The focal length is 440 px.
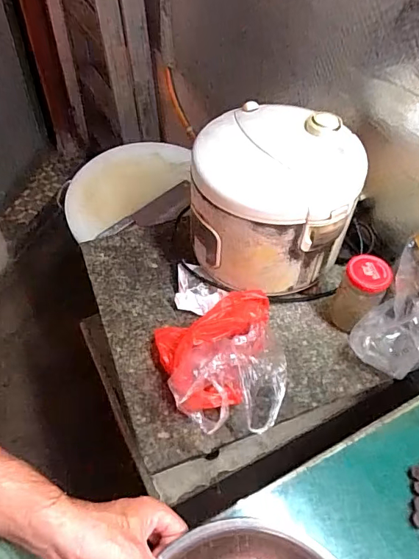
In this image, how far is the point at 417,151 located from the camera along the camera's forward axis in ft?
2.157

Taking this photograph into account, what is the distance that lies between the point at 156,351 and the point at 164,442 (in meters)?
0.136

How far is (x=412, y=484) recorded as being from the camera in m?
0.563

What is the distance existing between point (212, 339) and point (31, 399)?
1045mm

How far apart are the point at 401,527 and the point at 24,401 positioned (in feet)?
4.019

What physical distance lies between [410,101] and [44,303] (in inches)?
58.06

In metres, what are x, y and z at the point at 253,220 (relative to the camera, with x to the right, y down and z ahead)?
(0.061, -0.081, 0.598)

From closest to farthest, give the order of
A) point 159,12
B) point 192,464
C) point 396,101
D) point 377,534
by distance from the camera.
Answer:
point 377,534 < point 396,101 < point 192,464 < point 159,12

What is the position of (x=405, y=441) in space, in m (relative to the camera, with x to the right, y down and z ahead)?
(0.267, 0.221, 0.599)

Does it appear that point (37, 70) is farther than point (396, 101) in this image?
Yes

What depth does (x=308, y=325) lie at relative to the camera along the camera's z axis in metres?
0.728

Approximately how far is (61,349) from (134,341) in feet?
3.242

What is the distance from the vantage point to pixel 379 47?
0.664 metres

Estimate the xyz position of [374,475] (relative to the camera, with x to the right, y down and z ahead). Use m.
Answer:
(0.214, 0.254, 0.569)

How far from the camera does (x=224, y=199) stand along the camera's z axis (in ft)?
2.011

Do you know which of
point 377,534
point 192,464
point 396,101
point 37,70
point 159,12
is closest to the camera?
point 377,534

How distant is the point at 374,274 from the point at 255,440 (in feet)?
1.191

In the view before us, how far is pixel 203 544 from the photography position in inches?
17.14

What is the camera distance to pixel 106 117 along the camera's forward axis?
1.694 meters

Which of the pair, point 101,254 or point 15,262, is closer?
point 101,254

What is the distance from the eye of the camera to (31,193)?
6.064ft

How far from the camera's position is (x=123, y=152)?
1.085 metres

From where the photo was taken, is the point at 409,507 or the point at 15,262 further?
the point at 15,262
